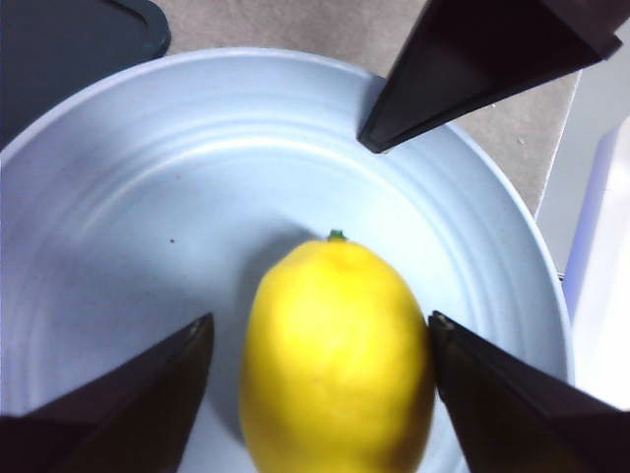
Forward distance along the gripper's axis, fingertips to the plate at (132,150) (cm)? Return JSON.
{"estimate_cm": 7.9}

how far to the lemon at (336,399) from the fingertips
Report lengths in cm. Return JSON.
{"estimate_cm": 1.7}

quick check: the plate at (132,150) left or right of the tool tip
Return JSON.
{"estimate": "left"}

